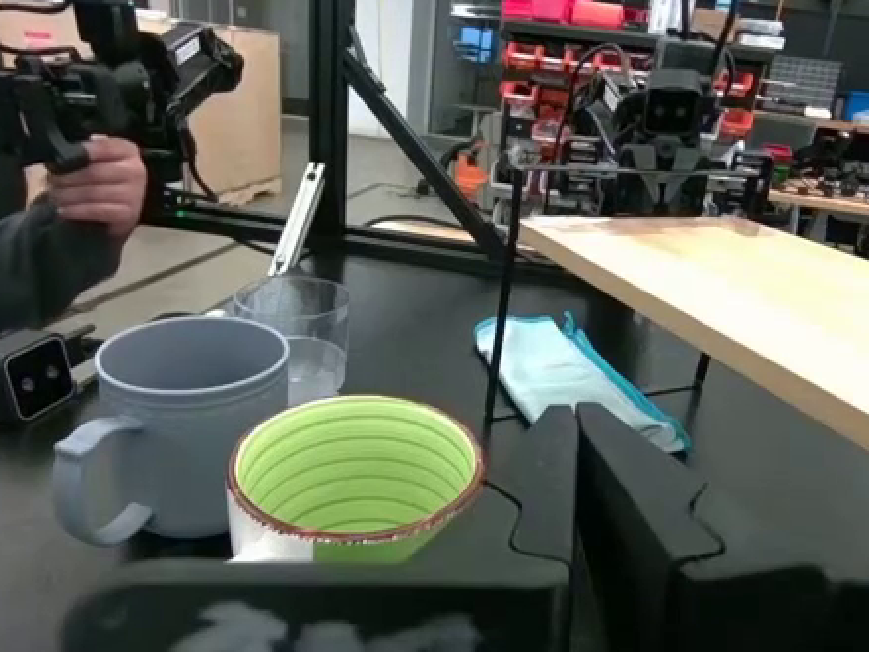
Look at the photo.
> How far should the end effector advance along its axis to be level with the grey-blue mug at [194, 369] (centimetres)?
Roughly 22.0 centimetres.
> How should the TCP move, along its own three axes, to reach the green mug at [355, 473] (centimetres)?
The gripper should go 7.5 centimetres to the left, 9.8 centimetres down and 13.2 centimetres forward.
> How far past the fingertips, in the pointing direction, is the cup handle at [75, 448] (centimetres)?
Approximately 12.5 centimetres.
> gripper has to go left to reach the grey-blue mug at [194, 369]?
yes
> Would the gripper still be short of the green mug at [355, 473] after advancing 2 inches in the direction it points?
yes
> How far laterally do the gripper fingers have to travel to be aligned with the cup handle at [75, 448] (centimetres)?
From here, 18.5 centimetres to the left.
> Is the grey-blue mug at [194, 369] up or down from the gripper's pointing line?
You'd move down.
